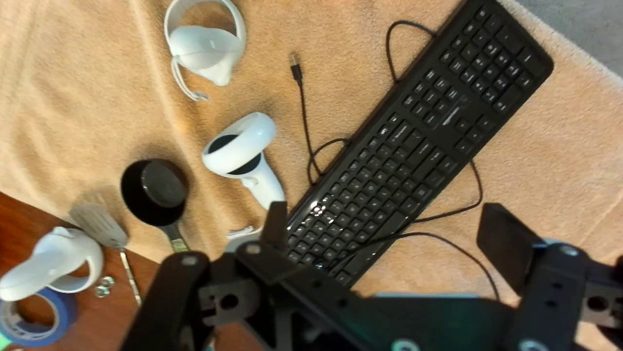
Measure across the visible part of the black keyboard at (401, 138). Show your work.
Actual span ~ 13.8 cm
Edges: (373, 112), (449, 181)
Span in pixels = sqrt((449 - 373)**2 + (181 - 112)**2) = 103 px
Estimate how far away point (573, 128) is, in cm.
45.5
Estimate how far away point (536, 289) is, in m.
0.09
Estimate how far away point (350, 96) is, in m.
0.45
